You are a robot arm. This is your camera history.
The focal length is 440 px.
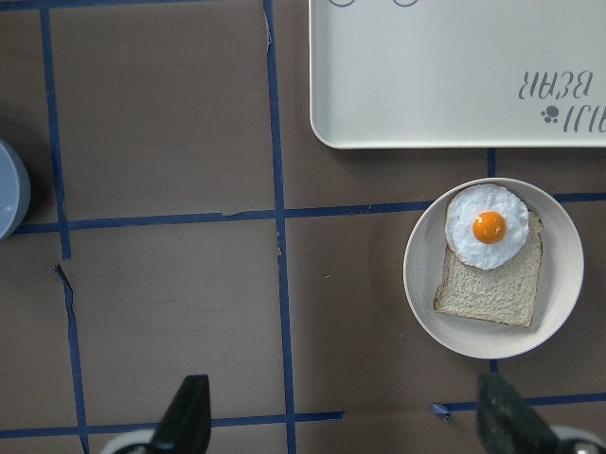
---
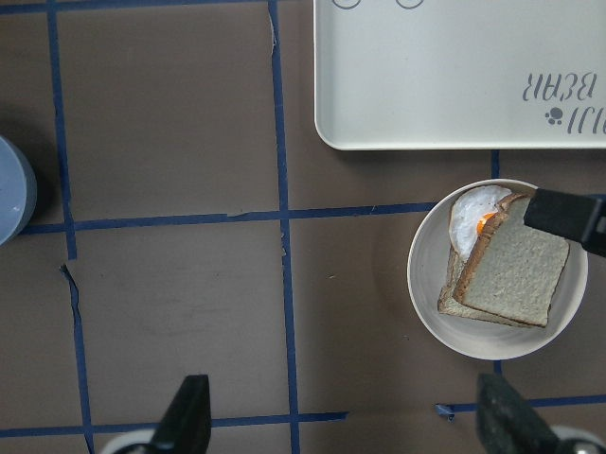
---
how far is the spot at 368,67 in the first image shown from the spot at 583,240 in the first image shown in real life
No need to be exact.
~12 inches
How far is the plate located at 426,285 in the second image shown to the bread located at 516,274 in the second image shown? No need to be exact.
~4 inches
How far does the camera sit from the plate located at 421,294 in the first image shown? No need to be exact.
~19 inches
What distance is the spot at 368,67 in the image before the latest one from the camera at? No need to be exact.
~19 inches
